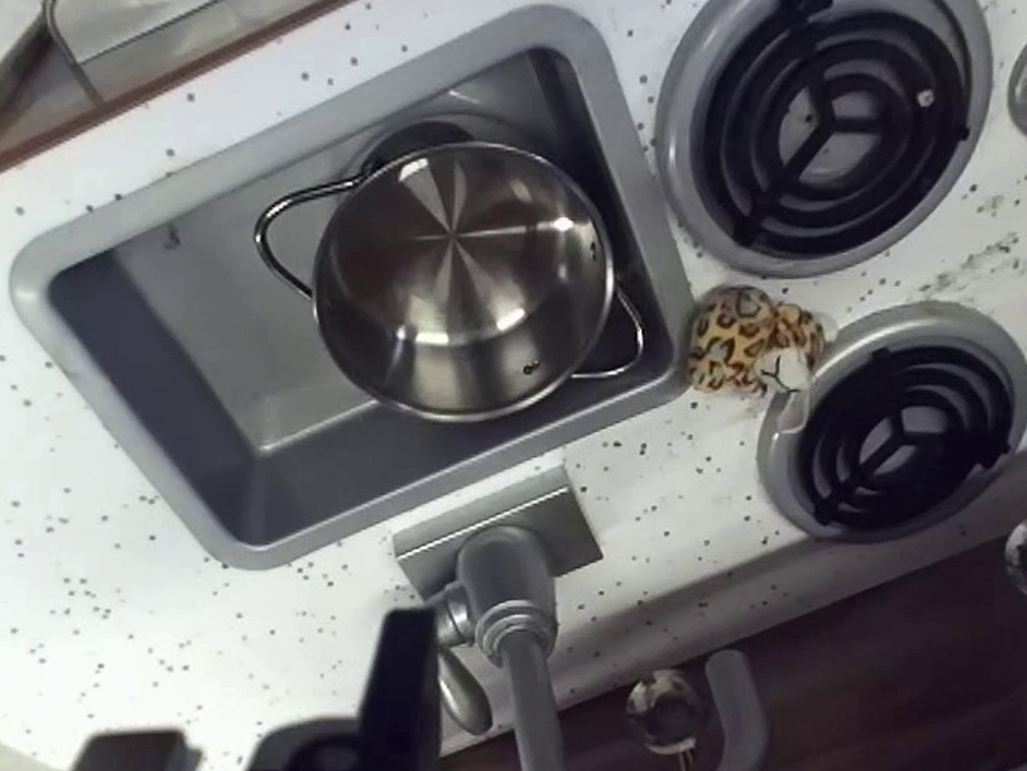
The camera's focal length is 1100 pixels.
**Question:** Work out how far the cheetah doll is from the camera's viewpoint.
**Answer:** 478 mm

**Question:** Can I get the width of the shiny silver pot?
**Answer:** 130 mm

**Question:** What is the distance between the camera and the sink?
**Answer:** 539 mm

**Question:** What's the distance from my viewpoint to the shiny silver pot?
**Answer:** 489 mm

